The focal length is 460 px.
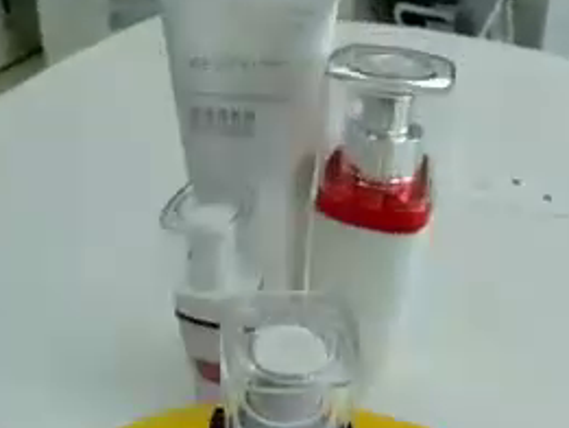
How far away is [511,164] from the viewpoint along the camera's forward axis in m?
0.416

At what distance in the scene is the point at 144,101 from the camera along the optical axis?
1.743 ft

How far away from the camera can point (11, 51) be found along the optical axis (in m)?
2.962

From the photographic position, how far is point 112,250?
313mm

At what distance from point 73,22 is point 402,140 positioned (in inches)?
105.08

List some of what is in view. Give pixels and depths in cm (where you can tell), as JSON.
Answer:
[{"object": "tall white tube", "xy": [249, 101], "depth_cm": 14.4}, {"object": "red-collared pump bottle", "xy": [373, 226], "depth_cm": 14.1}, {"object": "clear-capped bottle", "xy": [284, 407]}, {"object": "small white bottle", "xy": [206, 287], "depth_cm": 15.5}]

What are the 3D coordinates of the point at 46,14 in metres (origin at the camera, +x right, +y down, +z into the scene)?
(-1.408, -1.170, 2.282)

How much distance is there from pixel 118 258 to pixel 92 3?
2355mm

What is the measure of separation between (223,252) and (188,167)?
0.116ft

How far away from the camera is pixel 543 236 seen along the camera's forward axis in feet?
1.065

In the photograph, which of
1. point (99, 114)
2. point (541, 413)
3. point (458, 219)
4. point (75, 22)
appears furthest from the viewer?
point (75, 22)

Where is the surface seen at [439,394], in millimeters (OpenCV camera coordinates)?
(81, 95, 221)

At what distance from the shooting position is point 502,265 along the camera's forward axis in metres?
0.300

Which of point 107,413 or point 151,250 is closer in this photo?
point 107,413

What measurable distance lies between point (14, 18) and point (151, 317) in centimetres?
362.0

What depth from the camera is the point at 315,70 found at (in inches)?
5.40

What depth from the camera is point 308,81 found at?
0.139 metres

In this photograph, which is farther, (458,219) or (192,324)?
(458,219)
